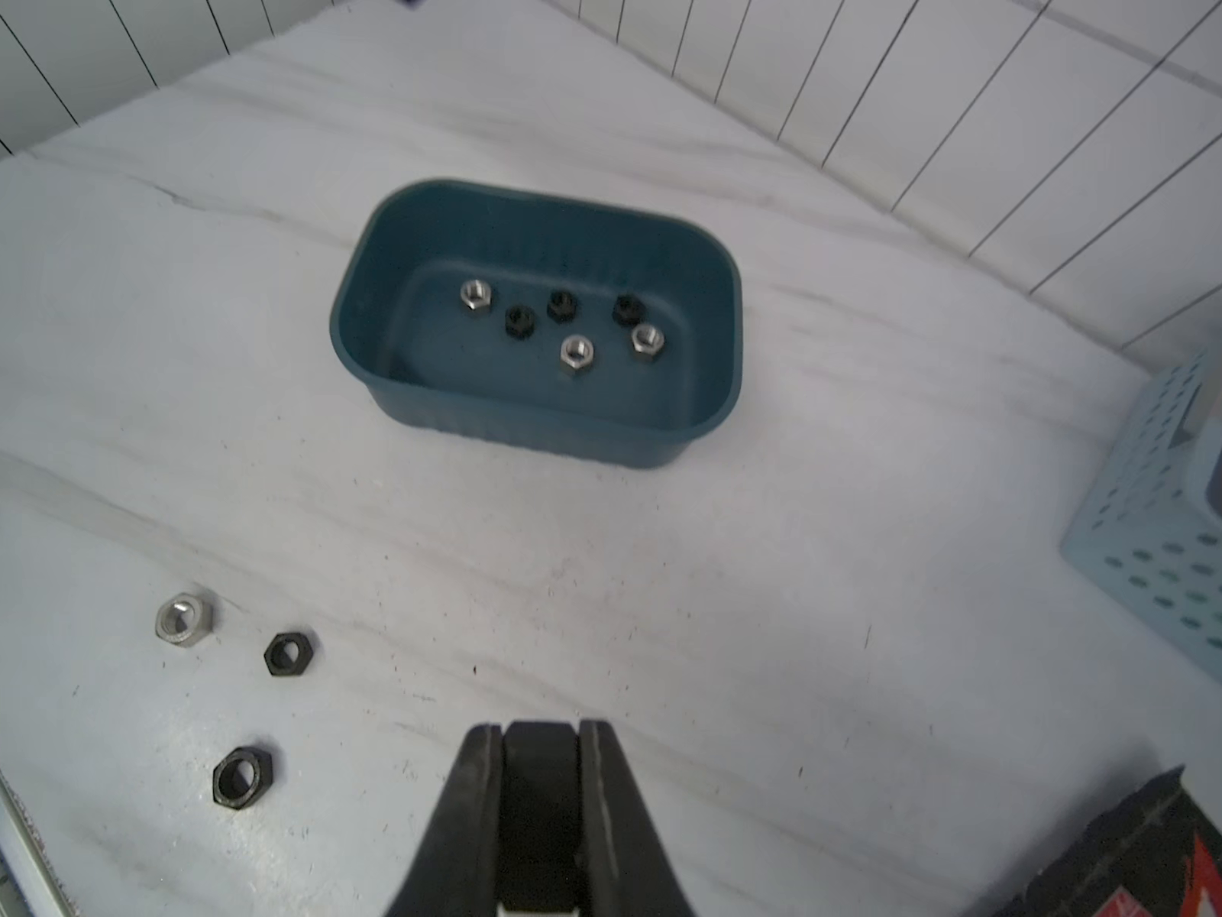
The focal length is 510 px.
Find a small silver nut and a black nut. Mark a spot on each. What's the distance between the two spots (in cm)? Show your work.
Small silver nut: pixel (185, 616), depth ≈ 29.0 cm
Black nut: pixel (247, 772), depth ≈ 26.0 cm
Offset across the image ≈ 8.3 cm
Depth offset = 29.0 - 26.0 = 3.0 cm
Total distance = √(offset across the image² + depth offset²) = √(8.3² + 3.0²) = 8.8 cm
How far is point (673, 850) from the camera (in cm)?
25.7
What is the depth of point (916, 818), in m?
0.269
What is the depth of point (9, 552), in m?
0.296
